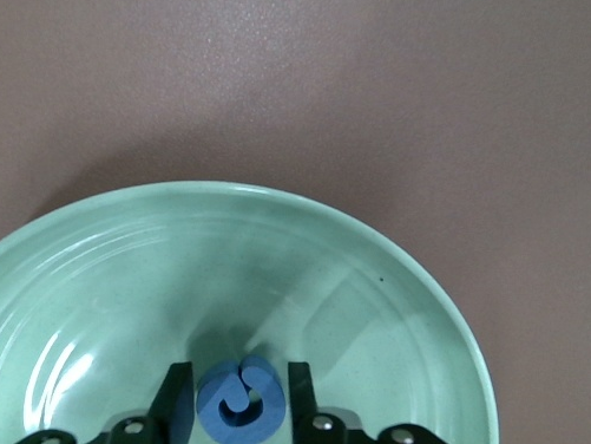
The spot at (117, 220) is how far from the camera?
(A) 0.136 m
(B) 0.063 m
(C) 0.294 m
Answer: A
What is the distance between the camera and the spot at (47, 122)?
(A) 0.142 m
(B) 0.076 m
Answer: A
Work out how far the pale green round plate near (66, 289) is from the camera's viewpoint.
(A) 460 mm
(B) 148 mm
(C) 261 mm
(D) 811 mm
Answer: B
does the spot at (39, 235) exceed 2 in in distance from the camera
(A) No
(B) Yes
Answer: B
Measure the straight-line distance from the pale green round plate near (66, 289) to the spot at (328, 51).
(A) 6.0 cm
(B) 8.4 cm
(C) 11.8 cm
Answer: C
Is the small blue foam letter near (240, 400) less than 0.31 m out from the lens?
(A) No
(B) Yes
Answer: B
